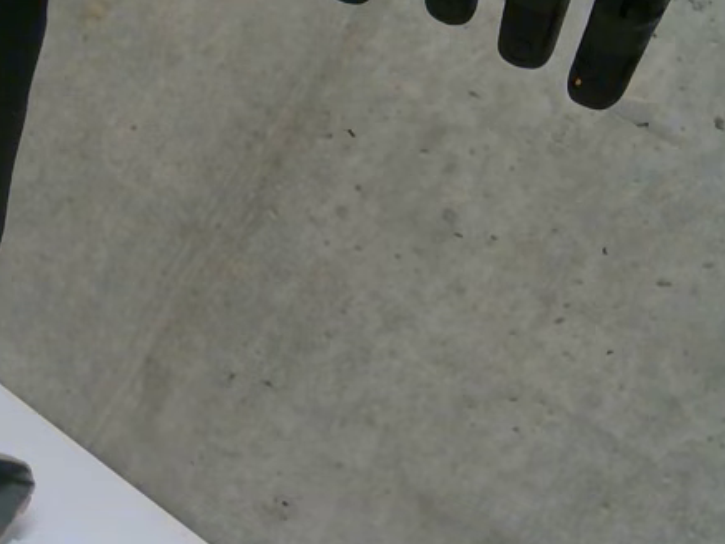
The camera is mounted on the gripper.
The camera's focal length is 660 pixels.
Estimate the distance between the camera and point (375, 68). Roughly is fine. -> 26 inches.
What depth would a depth sensor at the camera report for point (221, 339)? Roughly is fine. -> 26 inches.
What distance is point (415, 392) from the camera at? Roughly is fine. -> 25 inches.
